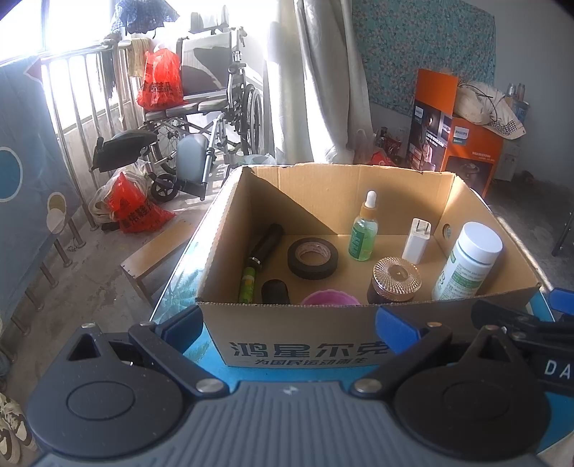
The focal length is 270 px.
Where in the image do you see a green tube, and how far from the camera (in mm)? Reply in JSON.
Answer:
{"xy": [248, 286], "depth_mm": 311}

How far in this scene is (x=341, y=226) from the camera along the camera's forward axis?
40.0cm

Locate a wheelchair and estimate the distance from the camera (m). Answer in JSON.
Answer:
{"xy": [192, 157], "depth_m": 1.021}

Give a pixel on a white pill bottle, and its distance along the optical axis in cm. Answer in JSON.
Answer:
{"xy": [468, 262], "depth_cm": 23.7}

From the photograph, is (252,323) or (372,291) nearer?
(252,323)

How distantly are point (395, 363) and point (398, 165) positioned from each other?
6.416 feet

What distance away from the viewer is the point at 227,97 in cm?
115.2

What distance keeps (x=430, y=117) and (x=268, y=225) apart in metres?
1.433

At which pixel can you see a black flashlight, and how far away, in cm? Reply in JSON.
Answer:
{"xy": [266, 244], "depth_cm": 36.0}

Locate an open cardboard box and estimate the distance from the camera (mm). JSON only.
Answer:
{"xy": [298, 345], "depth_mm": 212}

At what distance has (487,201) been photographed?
1467 millimetres

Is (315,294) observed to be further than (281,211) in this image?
No

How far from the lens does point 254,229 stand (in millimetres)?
394

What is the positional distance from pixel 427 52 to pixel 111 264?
2466 millimetres

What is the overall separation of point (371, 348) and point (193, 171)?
100.8cm

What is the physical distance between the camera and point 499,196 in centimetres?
153.9

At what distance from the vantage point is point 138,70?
1.436 meters

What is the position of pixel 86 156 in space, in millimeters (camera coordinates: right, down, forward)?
(-1194, -518, 1175)

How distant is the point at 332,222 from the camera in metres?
0.395

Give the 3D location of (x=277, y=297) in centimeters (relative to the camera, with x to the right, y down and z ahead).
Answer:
(-1.4, 6.1, 30.6)

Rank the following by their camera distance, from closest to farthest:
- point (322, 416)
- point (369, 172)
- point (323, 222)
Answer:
point (322, 416) → point (369, 172) → point (323, 222)

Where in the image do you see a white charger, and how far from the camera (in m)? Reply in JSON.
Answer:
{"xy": [416, 241], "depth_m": 0.336}

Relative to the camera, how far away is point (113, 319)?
0.843 meters
